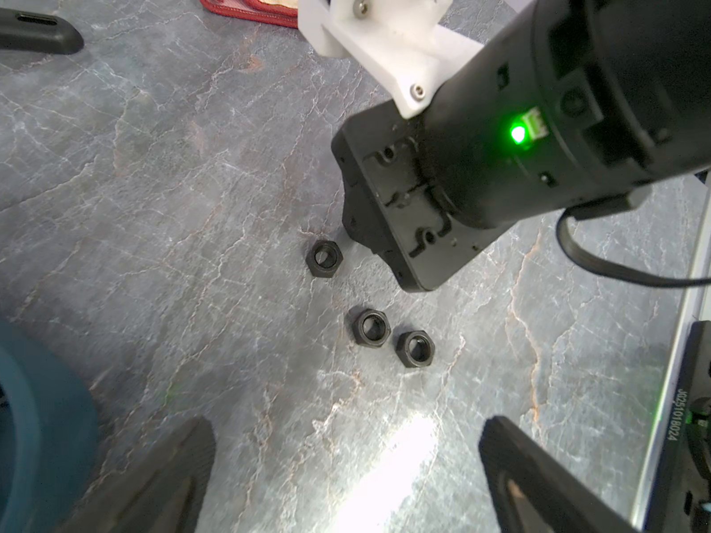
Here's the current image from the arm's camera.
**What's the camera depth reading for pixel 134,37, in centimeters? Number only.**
20.6

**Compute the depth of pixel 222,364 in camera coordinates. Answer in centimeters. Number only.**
16.5

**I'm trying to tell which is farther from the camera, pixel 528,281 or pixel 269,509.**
pixel 528,281

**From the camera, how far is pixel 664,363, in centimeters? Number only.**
26.0

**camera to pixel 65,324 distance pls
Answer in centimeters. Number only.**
14.9

